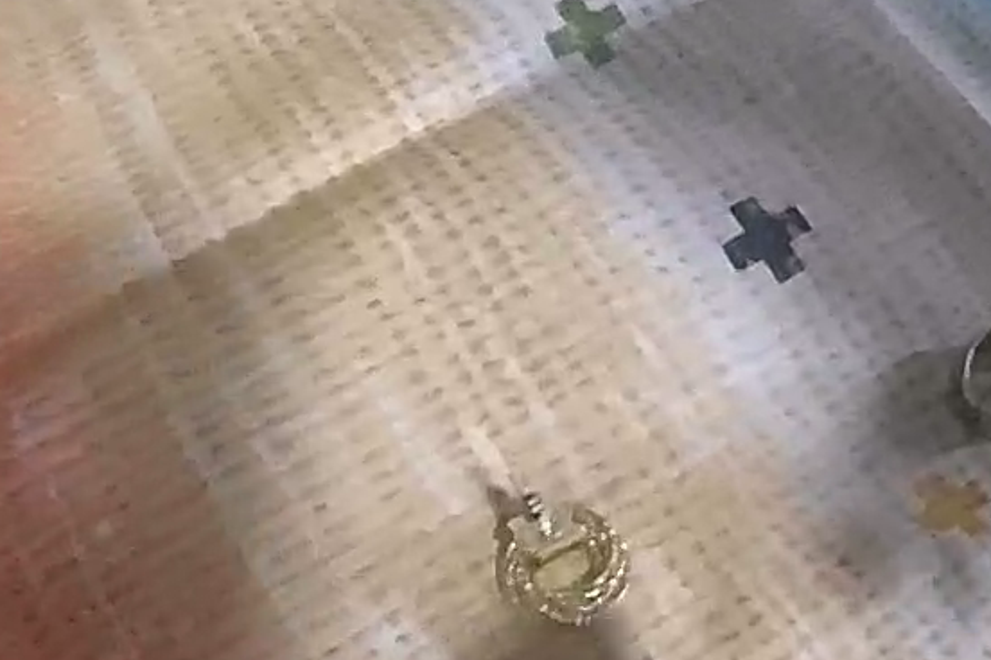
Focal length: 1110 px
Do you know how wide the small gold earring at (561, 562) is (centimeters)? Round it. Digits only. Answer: 2
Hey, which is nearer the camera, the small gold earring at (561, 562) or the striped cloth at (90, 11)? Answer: small gold earring
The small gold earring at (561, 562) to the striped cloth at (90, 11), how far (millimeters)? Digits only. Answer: 148
